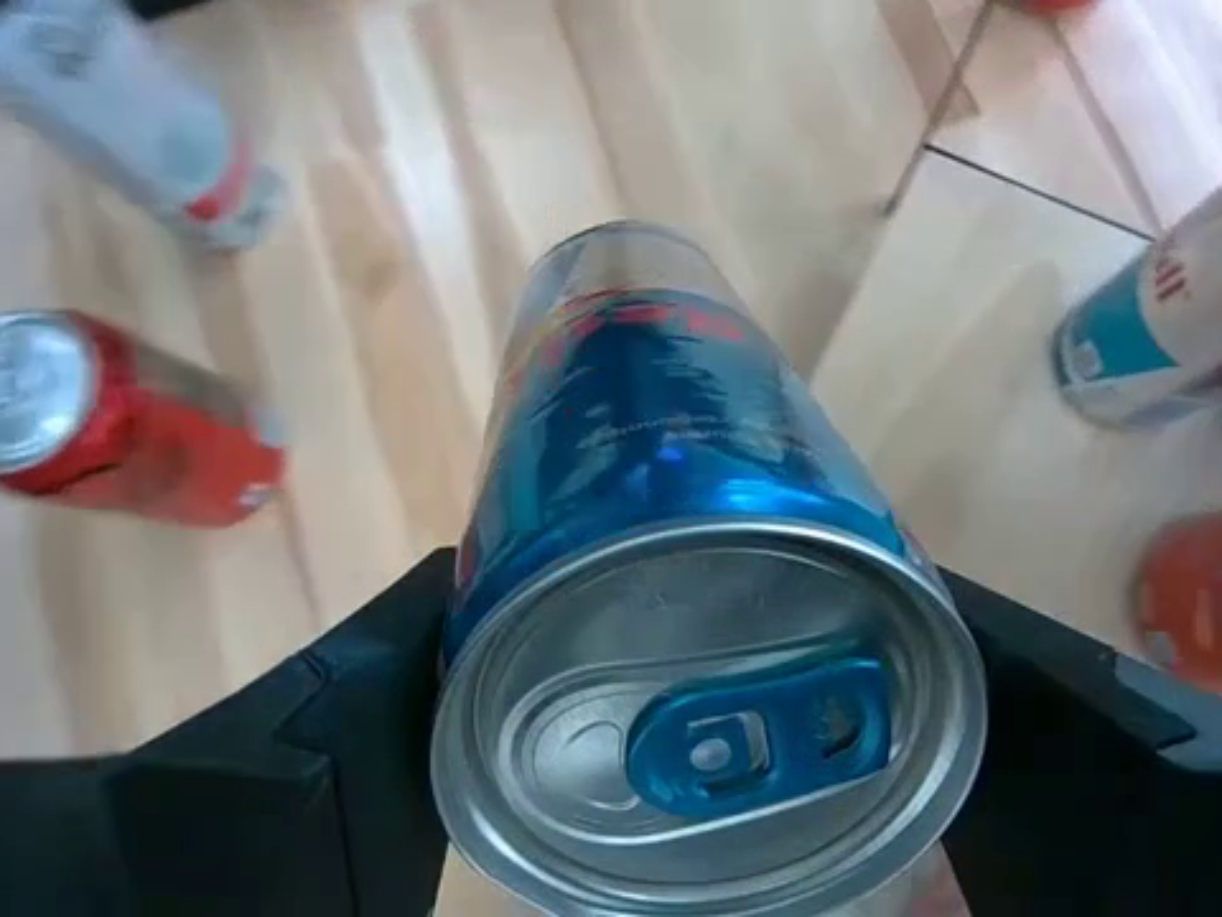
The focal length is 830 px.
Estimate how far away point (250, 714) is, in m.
0.064
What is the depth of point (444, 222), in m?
0.390
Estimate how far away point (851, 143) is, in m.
0.378
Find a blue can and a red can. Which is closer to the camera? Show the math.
Blue can: pixel (709, 729), depth: about 7.5 cm
Red can: pixel (80, 419), depth: about 25.6 cm
Depths: 7.5 < 25.6
Closer to the camera: blue can
